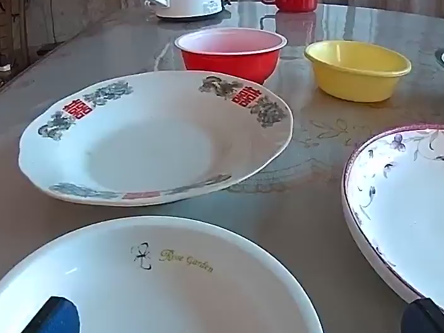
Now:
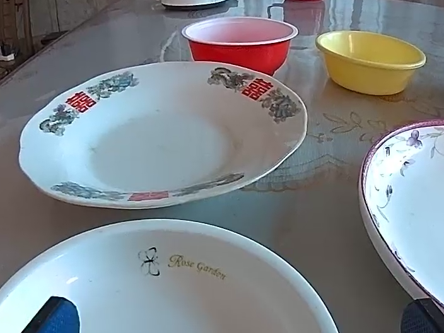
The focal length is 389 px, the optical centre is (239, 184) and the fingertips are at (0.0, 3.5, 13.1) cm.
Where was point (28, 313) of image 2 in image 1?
[28, 312]
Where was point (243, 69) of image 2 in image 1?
[233, 78]
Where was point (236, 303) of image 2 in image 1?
[222, 294]
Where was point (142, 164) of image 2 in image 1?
[136, 167]
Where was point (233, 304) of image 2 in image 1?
[219, 295]
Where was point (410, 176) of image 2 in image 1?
[393, 178]
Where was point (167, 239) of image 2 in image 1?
[159, 234]
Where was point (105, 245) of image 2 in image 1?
[100, 239]
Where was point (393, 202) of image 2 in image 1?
[376, 202]
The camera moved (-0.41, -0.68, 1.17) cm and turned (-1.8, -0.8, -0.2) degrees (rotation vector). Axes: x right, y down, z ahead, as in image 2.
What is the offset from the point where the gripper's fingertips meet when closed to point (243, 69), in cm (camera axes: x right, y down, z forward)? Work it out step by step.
In image 1: (233, 78)
Lens distortion: small
Without the rotation = (233, 78) rotated by (1.8, 0.8, 0.2) degrees = (239, 65)
Parallax in x = 239 − 243 = -4 px, too small to triangulate
Depth ≈ 31.9 cm
Right of the camera ≈ 0.4 cm
Down from the camera ≈ -9.7 cm
Offset = (right, down, depth) − fingertips = (0.4, -9.7, 31.9) − (0.0, 3.5, 13.1) = (0.4, -13.2, 18.8) cm
Between the fingers? no
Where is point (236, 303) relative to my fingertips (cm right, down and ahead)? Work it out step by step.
In image 1: (222, 294)
Lens distortion: small
Without the rotation = (222, 294) rotated by (1.8, 0.8, 0.2) degrees = (227, 281)
Parallax in y = 281 − 303 = -22 px
Pixels from centre = 281 − 184 = 97 px
Depth = (focal length × move down − pixels from centre × move ahead) ÷ parallax = (389 × (-0.68) − 97 × 1.17) ÷ (-22) = (-264.52 − 113.49) ÷ (-22) = -378.01 ÷ (-22) = 17.2 cm
Right of the camera ≈ -0.2 cm
Down from the camera ≈ 5.4 cm
Offset = (right, down, depth) − fingertips = (-0.2, 5.4, 17.2) − (0.0, 3.5, 13.1) = (-0.2, 1.9, 4.1) cm
Between the fingers? no
